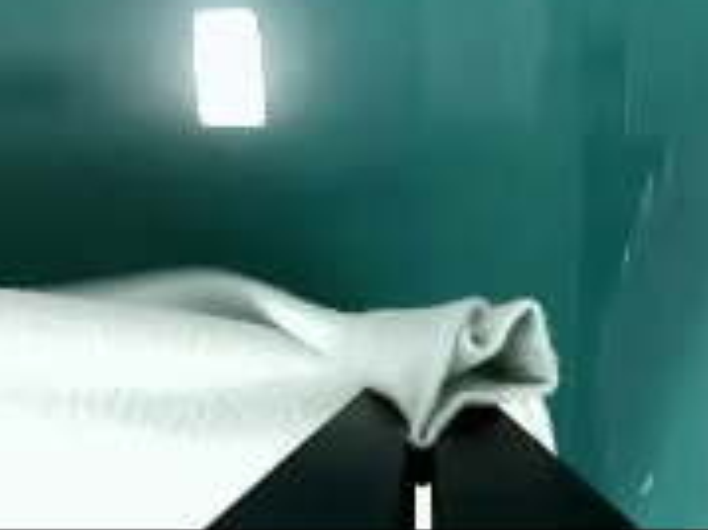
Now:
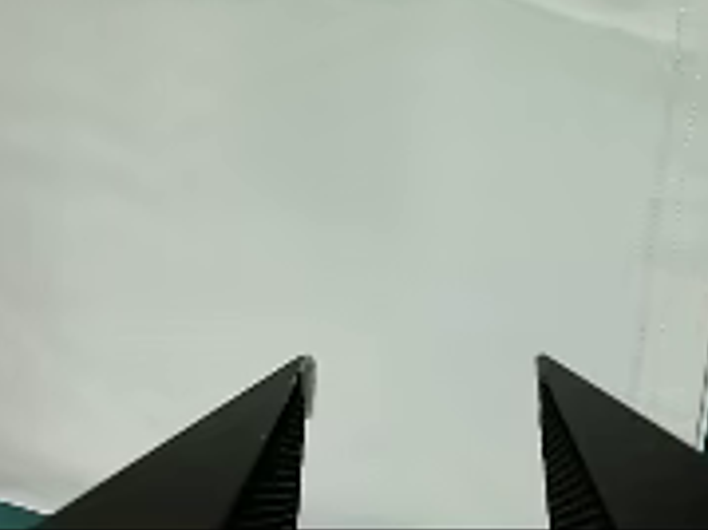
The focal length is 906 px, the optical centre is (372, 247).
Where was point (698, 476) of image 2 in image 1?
on the gripper
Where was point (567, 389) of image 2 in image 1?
on the gripper
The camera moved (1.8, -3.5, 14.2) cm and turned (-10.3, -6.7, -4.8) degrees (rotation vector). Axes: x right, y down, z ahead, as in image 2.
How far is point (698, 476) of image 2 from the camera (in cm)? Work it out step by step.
Match in image 1: it moves with the camera, so can't triangulate
Depth ≈ 11.4 cm
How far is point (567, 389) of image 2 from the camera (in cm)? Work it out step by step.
Match in image 1: it moves with the camera, so can't triangulate
Depth ≈ 14.7 cm
